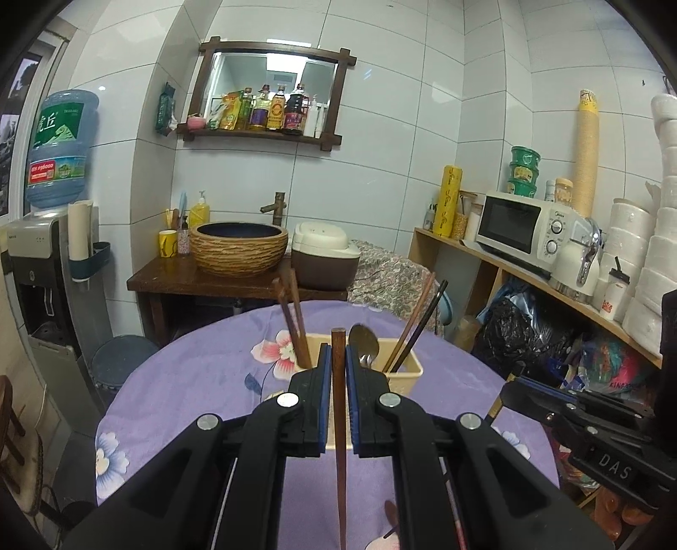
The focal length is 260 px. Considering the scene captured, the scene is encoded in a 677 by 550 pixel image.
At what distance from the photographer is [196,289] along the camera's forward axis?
29.67 inches

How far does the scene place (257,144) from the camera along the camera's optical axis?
3.398 ft

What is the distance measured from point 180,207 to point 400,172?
1112 millimetres

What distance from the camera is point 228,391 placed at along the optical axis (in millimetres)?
375

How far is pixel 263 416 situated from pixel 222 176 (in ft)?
4.040

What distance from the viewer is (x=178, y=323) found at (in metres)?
0.954

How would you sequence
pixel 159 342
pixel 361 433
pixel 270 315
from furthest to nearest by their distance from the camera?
pixel 159 342 → pixel 270 315 → pixel 361 433

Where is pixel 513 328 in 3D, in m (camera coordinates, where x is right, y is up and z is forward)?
(0.565, -0.145, 0.695)

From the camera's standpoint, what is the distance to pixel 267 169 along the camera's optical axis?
1093 millimetres

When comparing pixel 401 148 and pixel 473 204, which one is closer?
pixel 473 204

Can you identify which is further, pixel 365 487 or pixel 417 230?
pixel 417 230

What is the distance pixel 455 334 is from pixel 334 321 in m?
0.842

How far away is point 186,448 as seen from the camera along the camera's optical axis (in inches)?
2.06

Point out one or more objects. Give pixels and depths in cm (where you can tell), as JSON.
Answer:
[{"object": "water dispenser", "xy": [38, 262]}, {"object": "brown wooden chopstick", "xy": [339, 444]}, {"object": "cream perforated utensil holder", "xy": [408, 375], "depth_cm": 26.5}, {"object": "woven basin", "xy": [239, 247], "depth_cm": 77.7}, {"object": "microwave", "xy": [523, 230], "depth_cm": 79.1}]

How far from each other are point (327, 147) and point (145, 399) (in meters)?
1.173

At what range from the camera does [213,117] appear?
33.55 inches

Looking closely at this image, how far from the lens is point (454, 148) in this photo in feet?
4.135

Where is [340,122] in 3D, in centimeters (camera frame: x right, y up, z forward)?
(1.0, 78.3, 108.6)
